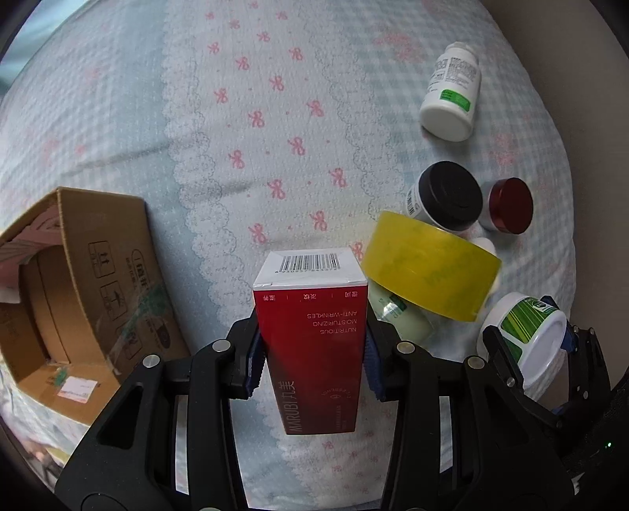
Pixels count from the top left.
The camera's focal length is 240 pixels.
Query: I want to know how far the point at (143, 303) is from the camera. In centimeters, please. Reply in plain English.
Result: The depth of the point at (143, 303) is 14 centimeters.
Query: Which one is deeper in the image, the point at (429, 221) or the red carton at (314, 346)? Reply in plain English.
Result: Of the red carton at (314, 346) and the point at (429, 221), the one with the larger depth is the point at (429, 221).
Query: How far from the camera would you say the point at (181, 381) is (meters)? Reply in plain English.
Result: Looking through the camera, the point at (181, 381) is about 0.06 meters away.
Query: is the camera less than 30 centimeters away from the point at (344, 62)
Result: Yes.
